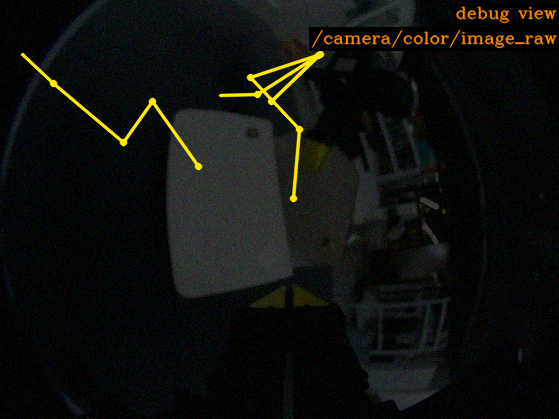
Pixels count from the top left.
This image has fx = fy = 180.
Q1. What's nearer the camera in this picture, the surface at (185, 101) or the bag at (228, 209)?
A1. The bag at (228, 209)

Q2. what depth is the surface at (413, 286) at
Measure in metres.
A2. 2.46m

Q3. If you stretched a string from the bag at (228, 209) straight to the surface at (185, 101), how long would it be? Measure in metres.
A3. 0.20m

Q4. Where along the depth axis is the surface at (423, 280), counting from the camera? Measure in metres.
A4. 2.52m

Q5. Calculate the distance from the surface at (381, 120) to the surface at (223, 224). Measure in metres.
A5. 2.90m

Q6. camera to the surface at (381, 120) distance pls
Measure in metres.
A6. 2.24m

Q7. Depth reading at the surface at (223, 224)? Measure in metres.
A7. 0.17m

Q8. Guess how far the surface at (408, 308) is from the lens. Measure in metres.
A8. 2.49m

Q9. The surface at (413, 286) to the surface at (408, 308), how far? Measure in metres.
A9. 0.44m

